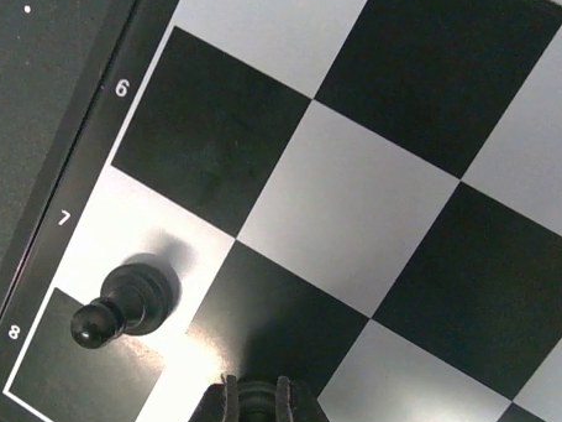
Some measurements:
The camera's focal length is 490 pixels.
### From the viewpoint of this shot, is the black pawn at pixel 134,300 under 4 centimeters away?
No.

### How far from the spot at pixel 103,410 is the spot at pixel 158,159?
6 centimeters.

### Length of the straight line joining the black pawn at pixel 134,300 and the spot at pixel 283,359?
3 centimeters.

### How much distance separates the camera from the spot at pixel 162,270?
10 centimeters.

### From the camera, how far is the spot at pixel 176,250?
10 centimeters.

### Checking: how far is the spot at pixel 103,410 from my camera right now?
11 centimeters.

